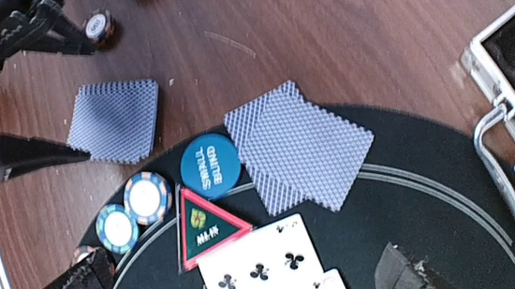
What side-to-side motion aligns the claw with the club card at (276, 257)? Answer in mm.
23 mm right to line up with the club card at (276, 257).
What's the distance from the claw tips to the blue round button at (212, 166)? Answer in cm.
14.8 cm from the fingertips.
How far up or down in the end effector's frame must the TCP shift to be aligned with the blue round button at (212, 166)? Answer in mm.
In the end effector's frame, the vertical correction needed to align with the blue round button at (212, 166) is 53 mm down.
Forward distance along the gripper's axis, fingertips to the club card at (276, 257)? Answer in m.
Around 0.084 m to go.
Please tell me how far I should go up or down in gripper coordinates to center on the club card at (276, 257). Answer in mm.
The gripper's vertical error to the club card at (276, 257), expressed in its own frame, is 98 mm down.
